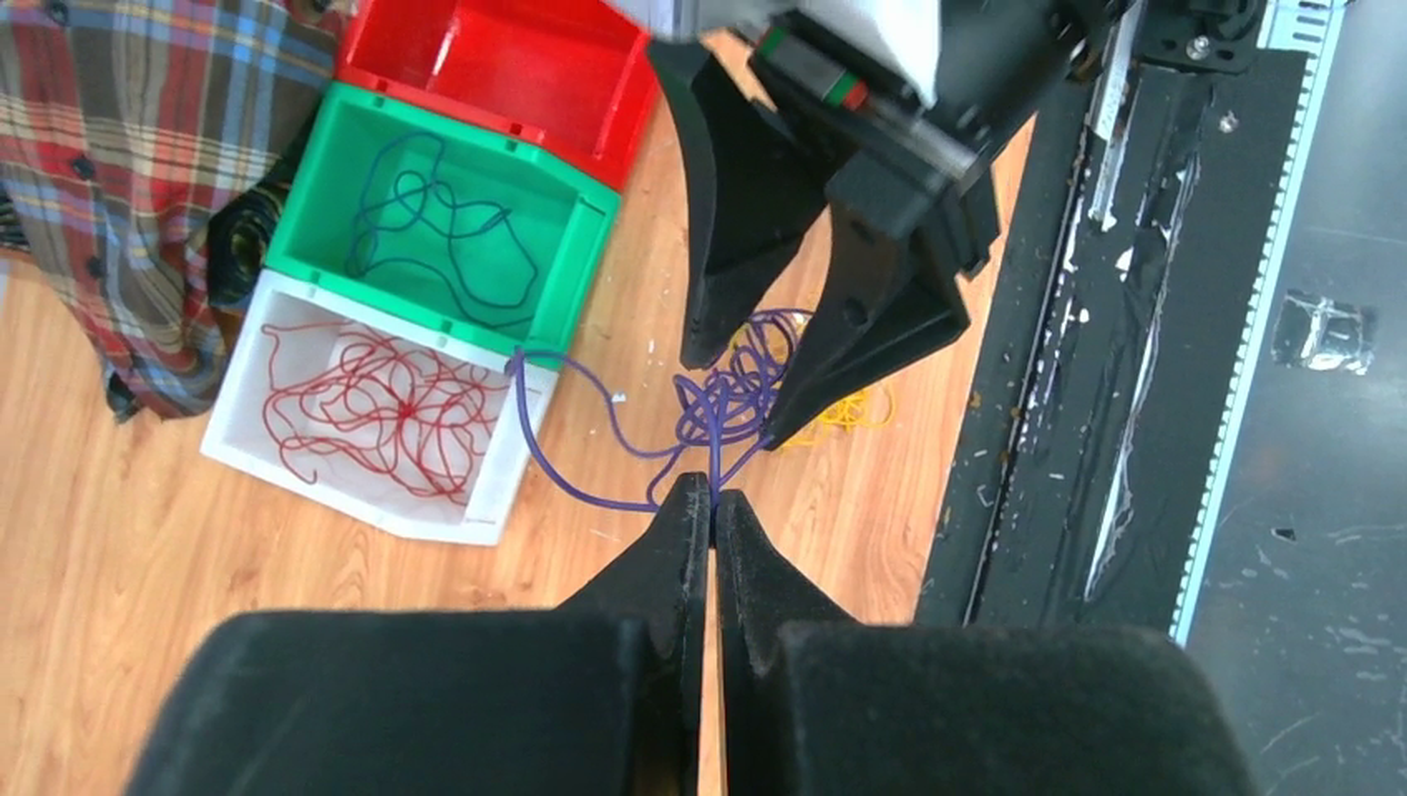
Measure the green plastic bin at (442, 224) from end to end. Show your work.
Physical size ~ 18.4 cm
Edges: (298, 172), (592, 277)
Size in the image = sqrt((592 - 298)**2 + (277 - 172)**2) = 312 px
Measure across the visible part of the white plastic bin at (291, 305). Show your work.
Physical size ~ 18.7 cm
Edges: (231, 364), (523, 472)
Size in the image = sqrt((523 - 231)**2 + (472 - 364)**2) = 311 px
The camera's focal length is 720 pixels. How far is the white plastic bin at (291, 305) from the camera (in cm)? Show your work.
Depth = focal length * physical size / size in the image = 720 * 18.7 / 311 = 43.3 cm
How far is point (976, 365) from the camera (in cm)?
46.8
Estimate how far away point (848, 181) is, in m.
0.157
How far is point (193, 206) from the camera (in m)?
0.392
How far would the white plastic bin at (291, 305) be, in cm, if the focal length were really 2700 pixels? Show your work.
Depth = focal length * physical size / size in the image = 2700 * 18.7 / 311 = 162.3 cm
